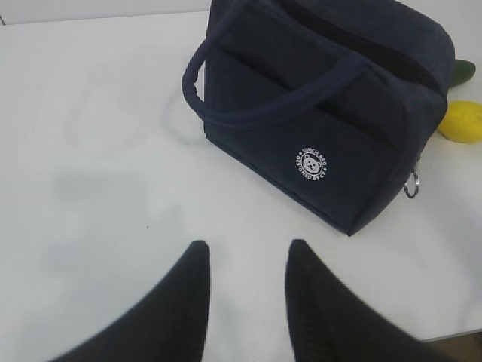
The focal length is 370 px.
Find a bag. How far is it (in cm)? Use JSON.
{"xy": [325, 90], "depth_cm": 30.1}
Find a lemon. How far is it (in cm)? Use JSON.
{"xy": [461, 126], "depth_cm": 49.7}
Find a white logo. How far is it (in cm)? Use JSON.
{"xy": [310, 162], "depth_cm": 38.5}
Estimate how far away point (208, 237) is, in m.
0.412
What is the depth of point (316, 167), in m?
0.385
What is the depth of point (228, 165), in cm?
46.9
